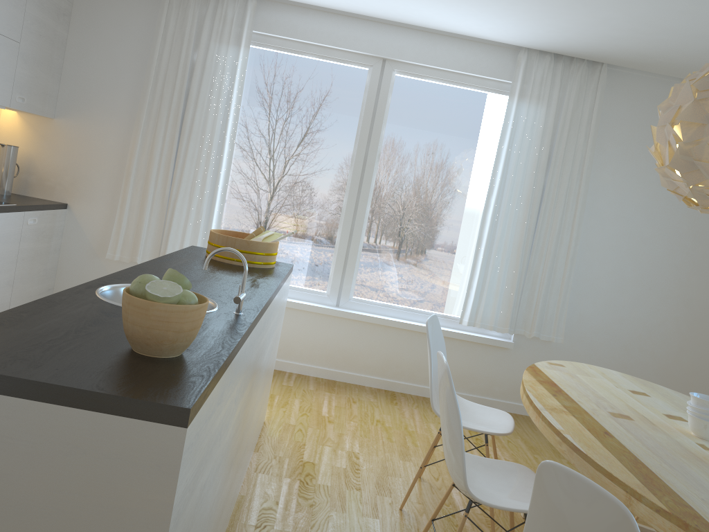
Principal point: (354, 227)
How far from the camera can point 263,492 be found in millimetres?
2816

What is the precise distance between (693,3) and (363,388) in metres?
3.24

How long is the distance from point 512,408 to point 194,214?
2.82 metres

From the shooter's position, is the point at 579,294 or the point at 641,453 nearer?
the point at 641,453

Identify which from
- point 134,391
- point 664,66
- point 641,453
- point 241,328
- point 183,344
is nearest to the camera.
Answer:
point 134,391

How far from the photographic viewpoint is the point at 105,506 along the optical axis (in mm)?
1206

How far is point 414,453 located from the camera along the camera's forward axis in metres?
3.58

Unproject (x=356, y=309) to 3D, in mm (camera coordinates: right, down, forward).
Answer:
(13, 630, 4712)

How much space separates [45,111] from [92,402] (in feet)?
12.5

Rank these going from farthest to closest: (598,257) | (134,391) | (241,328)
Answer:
(598,257)
(241,328)
(134,391)

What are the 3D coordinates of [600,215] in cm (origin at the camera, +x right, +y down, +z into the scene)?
(186, -9, 464)

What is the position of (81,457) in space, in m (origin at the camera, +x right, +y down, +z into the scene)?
(-0.53, 0.45, 1.20)

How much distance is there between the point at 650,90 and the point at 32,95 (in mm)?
4434

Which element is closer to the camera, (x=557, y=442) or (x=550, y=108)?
(x=557, y=442)

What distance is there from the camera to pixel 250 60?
4.62 metres

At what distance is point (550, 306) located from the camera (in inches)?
181

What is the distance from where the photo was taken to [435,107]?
4664mm

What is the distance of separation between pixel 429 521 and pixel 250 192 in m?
2.87

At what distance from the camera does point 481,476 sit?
7.74ft

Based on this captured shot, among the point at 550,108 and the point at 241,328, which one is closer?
the point at 241,328

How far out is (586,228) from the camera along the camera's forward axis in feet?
15.2

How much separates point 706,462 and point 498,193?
2618 millimetres

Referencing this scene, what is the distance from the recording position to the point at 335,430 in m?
3.70
